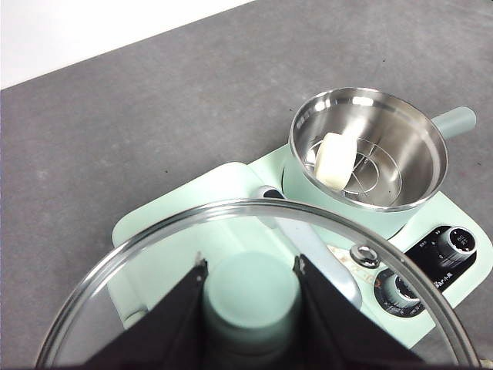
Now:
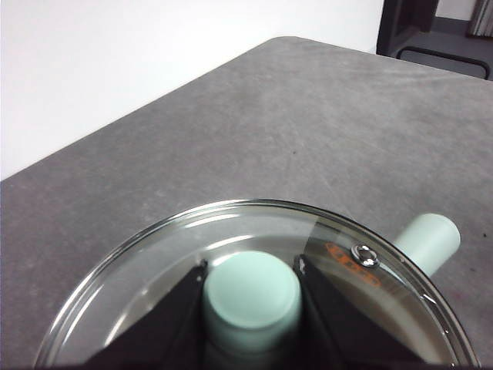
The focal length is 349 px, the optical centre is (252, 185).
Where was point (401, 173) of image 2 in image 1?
[458, 95]
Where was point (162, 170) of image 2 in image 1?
[283, 50]
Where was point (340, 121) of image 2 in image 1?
[426, 45]
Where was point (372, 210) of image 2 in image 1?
[427, 113]
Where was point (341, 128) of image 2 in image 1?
[425, 51]
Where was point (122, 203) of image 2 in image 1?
[255, 66]
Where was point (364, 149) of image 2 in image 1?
[437, 71]
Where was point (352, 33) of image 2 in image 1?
out of view
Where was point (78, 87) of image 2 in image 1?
out of view
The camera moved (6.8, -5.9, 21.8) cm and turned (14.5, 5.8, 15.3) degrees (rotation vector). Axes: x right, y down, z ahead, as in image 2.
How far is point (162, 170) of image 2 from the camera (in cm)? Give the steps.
Match in image 1: (283, 50)
Lens distortion: small
Corrected for the turn = (283, 50) rotated by (-14.5, -5.8, -15.3) degrees = (224, 145)
Disparity in x = 224 - 162 = 62 px
Pixels from centre = 224 - 252 = -28 px
Depth = (focal length * move right - pixels from centre * move ahead) / disparity = (349 * 6.8 - (-28) * 21.8) / 62 = (2373.2 - (-610.4)) / 62 = 2983.6 / 62 = 48.1 cm
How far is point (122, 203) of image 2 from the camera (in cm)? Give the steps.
Match in image 1: (255, 66)
Lens distortion: small
Corrected for the turn = (255, 66) rotated by (-14.5, -5.8, -15.3) degrees = (202, 165)
Disparity in x = 202 - 122 = 80 px
Pixels from centre = 202 - 252 = -50 px
Depth = (focal length * move right - pixels from centre * move ahead) / disparity = (349 * 6.8 - (-50) * 21.8) / 80 = (2373.2 - (-1090)) / 80 = 3463.2 / 80 = 43.3 cm
